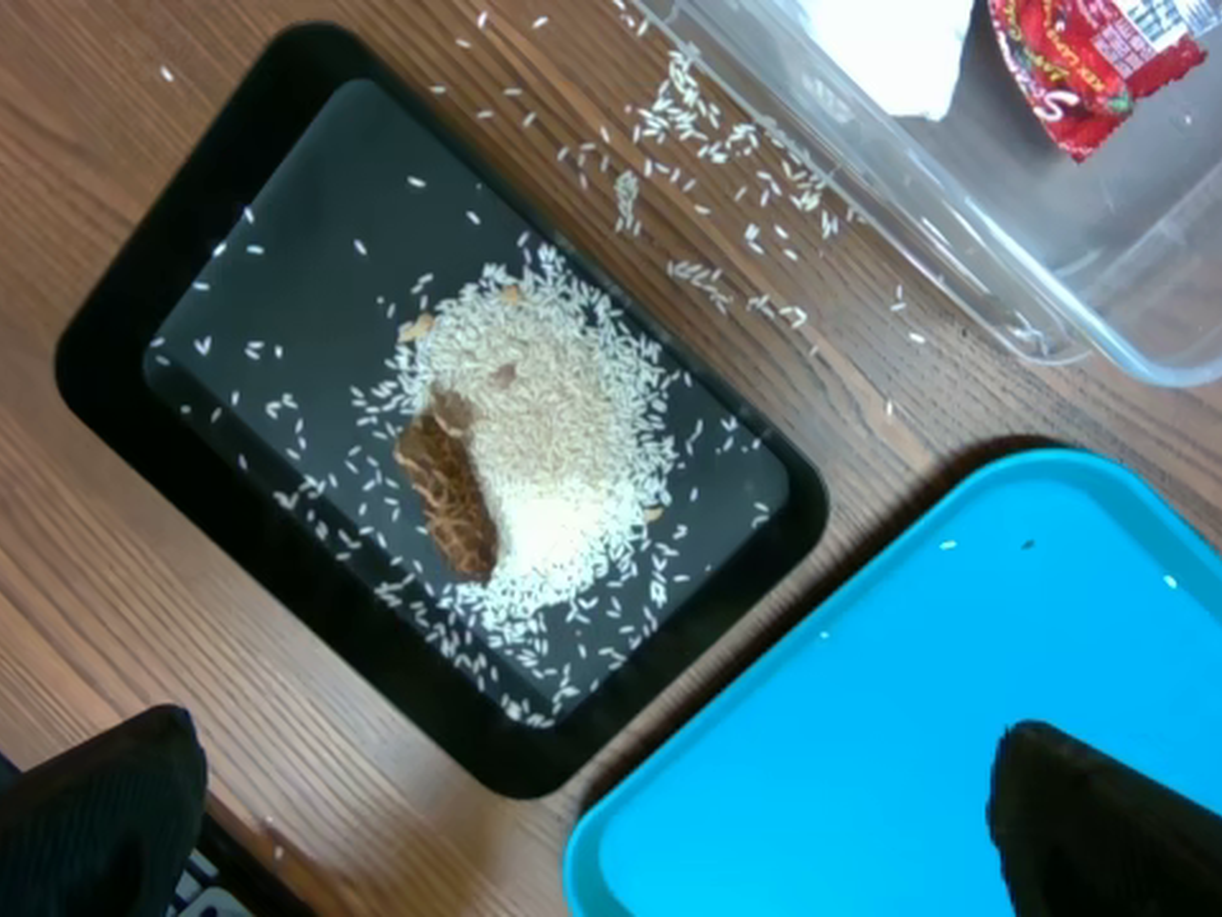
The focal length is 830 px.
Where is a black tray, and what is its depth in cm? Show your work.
Location: (319, 141)
Endpoints: (170, 184), (686, 665)
Size in the image = sqrt((686 - 170)^2 + (665 - 184)^2) = 705 px
True size ≈ 27.6 cm
Distance from the camera = focal length * true size / size in the image = 830 * 27.6 / 705 = 32.5 cm
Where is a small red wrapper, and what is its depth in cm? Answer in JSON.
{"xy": [1098, 52], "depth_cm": 27.7}
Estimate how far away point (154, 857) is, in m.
0.085
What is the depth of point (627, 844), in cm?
37.4
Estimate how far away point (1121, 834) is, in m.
0.073
